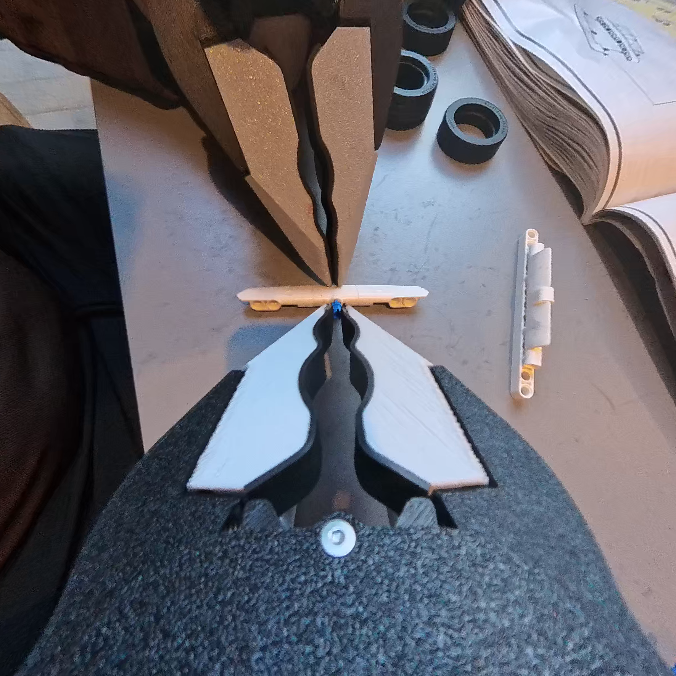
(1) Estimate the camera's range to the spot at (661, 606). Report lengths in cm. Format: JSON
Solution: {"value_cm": 13.6}
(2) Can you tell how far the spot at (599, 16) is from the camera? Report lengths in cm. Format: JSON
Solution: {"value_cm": 22.3}
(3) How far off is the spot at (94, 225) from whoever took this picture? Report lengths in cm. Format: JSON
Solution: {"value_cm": 27.8}
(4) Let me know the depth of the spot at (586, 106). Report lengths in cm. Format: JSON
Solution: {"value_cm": 18.0}
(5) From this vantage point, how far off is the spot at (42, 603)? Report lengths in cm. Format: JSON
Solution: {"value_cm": 18.2}
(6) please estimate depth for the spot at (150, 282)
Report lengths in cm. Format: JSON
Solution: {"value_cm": 16.5}
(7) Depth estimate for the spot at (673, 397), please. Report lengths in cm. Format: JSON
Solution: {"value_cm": 16.7}
